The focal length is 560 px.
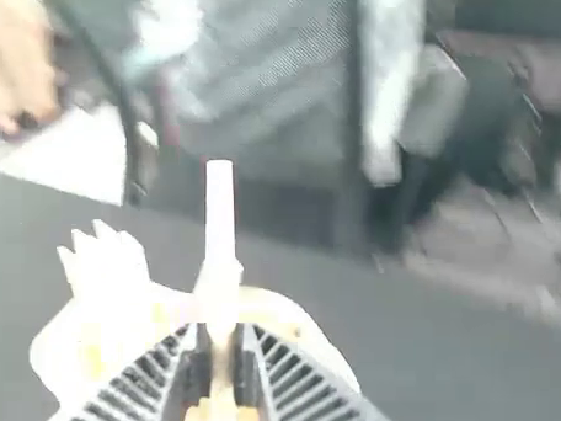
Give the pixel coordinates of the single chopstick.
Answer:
(219,212)

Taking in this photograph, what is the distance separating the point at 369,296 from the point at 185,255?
17.4 centimetres

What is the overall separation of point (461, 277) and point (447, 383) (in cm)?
114.6

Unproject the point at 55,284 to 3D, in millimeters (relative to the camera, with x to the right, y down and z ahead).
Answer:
(-207, 68, 503)

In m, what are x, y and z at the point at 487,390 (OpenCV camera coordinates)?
(0.149, 0.130, 0.405)

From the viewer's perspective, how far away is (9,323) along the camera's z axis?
474mm

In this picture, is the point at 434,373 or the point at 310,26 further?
the point at 310,26

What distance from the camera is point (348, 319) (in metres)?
0.456

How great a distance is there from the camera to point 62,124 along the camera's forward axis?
2.159 metres

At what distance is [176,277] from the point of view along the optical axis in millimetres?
502

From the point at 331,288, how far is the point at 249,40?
1.221ft

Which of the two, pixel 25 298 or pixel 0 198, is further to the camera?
pixel 0 198

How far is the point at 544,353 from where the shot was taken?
425 mm

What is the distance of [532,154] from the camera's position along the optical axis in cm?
170.7

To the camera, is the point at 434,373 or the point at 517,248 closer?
the point at 434,373

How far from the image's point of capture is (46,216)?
573mm

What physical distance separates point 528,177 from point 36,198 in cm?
154.9

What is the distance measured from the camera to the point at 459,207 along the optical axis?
1689 millimetres
